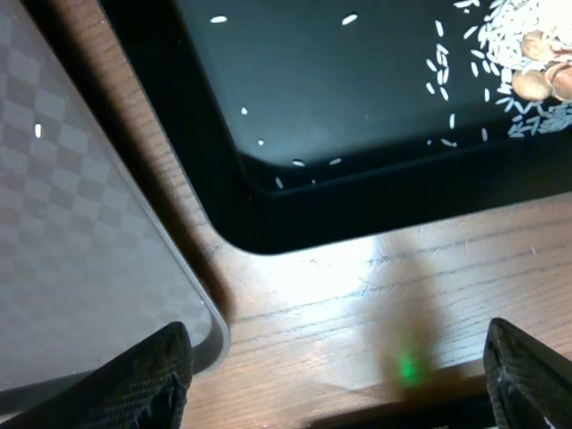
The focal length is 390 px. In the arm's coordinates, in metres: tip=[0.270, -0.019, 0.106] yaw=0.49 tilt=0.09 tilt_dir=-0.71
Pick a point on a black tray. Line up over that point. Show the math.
Black tray: at (400, 184)
Where the gripper would land: (324, 167)
Error right in the image ≈ 0.037 m
Error up in the image ≈ -0.004 m
Image right, in the arm's axes = (cos(yaw), sin(yaw)) = (cos(0.49), sin(0.49)) = (0.882, 0.471)
Image up, in the arm's axes = (-sin(yaw), cos(yaw)) = (-0.471, 0.882)
Move = error right * image right + error up * image up = 0.037 * (0.882, 0.471) + (-0.004) * (-0.471, 0.882) = (0.035, 0.014) m
Target = tip + move = (0.270, -0.019) + (0.035, 0.014) = (0.305, -0.005) m
Distance to move = sqrt(0.035^2 + 0.014^2) = 0.038 m
Lined up before moving (within 0.02 m)? 0.038 >= 0.02, so no
